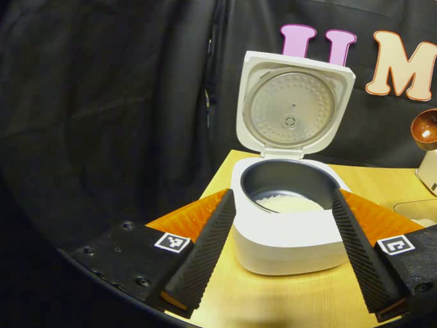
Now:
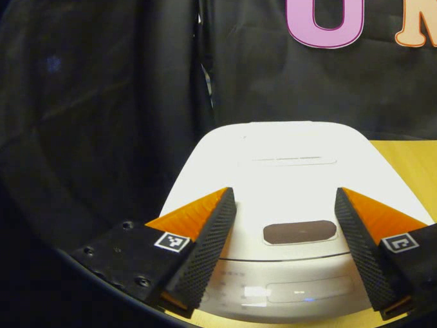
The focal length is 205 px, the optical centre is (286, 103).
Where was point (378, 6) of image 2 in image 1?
[357, 60]
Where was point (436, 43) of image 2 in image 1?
[398, 92]
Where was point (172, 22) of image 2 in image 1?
[189, 50]
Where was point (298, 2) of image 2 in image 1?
[293, 48]
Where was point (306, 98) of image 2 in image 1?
hidden
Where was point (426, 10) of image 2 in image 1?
[395, 65]
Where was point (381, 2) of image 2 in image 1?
[359, 57]
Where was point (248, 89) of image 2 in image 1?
hidden
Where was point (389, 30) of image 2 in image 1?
[361, 80]
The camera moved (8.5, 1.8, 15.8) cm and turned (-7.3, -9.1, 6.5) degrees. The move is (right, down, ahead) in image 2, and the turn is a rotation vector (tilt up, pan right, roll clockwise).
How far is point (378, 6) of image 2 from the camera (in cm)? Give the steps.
In image 1: (357, 60)
Lens distortion: too large to triangulate
Estimated depth ≈ 54.4 cm
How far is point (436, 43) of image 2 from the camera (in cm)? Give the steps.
In image 1: (398, 92)
Lens distortion: too large to triangulate
Estimated depth ≈ 52.6 cm
